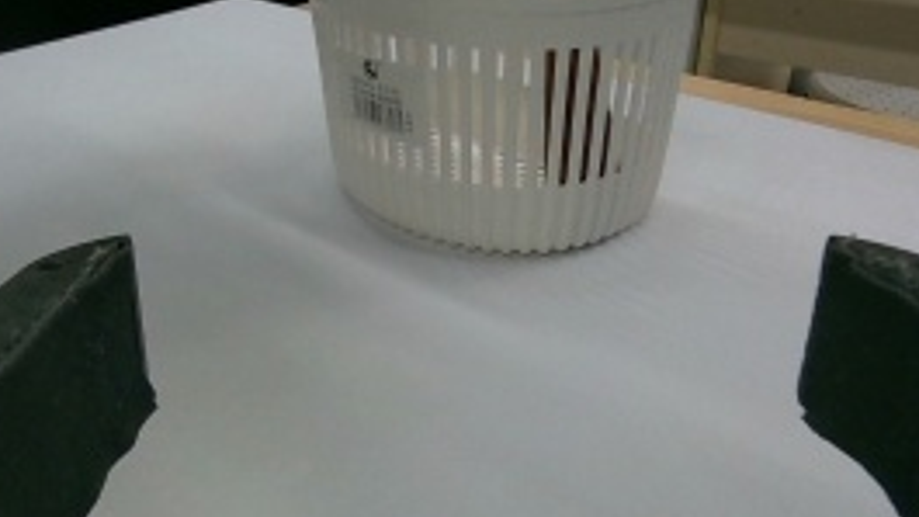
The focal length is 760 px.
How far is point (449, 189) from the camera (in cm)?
27.7
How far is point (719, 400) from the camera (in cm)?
21.9
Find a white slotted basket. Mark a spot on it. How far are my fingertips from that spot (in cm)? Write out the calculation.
Where the fingertips would meet: pixel (463, 265), depth ≈ 11.2 cm
White slotted basket: pixel (504, 81), depth ≈ 25.2 cm
Forward = object depth − fingertip depth = 25.2 − 11.2 = 14.0 cm
Right of the fingertips ≈ 2.5 cm
Down from the fingertips ≈ -5.3 cm
Total distance = √(forward² + right² + down²) = √(14.0² + 2.5² + (-5.3)²) = 15.2 cm
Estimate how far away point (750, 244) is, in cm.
29.5
